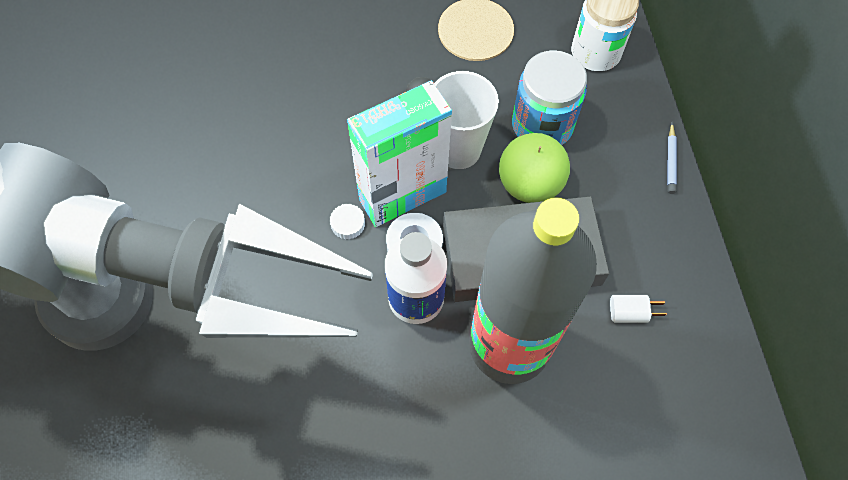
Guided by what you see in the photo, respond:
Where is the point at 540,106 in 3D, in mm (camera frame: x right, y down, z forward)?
(128, -147, 859)

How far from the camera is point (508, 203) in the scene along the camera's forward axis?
2.966 feet

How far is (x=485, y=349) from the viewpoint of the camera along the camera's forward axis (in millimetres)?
755

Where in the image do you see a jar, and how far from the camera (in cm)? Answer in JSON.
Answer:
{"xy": [550, 96], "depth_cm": 84.4}

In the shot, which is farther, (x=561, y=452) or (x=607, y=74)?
(x=607, y=74)

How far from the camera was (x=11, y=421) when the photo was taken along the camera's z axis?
0.80 metres

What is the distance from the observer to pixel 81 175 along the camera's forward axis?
0.60 metres

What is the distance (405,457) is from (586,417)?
0.19m

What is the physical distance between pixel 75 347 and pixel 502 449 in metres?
0.46

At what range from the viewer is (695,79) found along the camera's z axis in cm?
153.2

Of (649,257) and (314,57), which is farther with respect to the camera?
(314,57)

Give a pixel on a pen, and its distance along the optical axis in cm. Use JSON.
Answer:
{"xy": [672, 162], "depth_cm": 91.7}

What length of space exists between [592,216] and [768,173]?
23.89 inches

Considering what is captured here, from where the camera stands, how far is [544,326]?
0.64 metres

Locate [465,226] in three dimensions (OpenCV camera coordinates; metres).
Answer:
(0.045, -0.015, 0.850)

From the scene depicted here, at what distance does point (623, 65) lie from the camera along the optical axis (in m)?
0.98

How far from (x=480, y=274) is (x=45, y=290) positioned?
0.42 metres

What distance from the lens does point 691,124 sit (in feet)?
5.18

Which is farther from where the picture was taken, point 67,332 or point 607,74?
point 607,74
